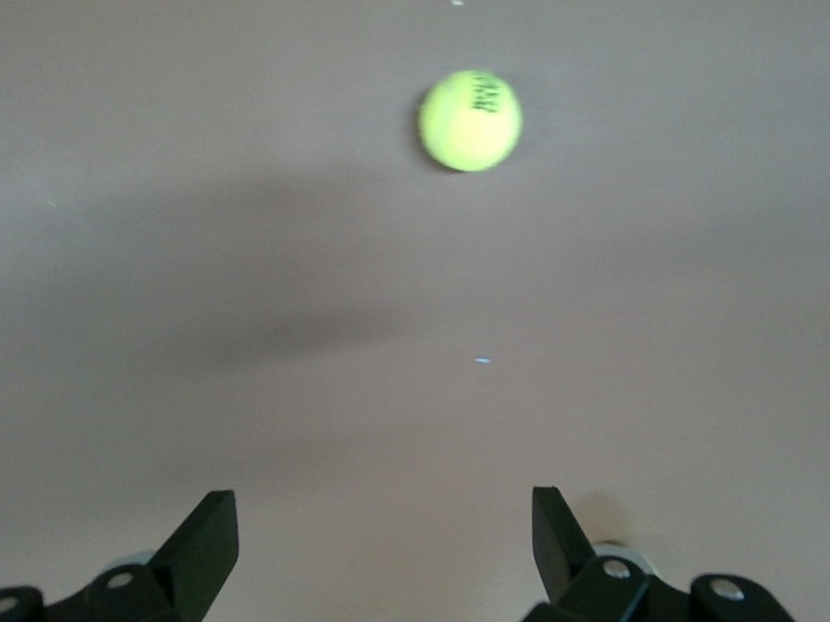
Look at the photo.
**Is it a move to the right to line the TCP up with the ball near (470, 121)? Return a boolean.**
True

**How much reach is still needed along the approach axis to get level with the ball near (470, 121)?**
187mm

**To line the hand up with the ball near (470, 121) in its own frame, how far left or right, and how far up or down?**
47mm right; 166mm up

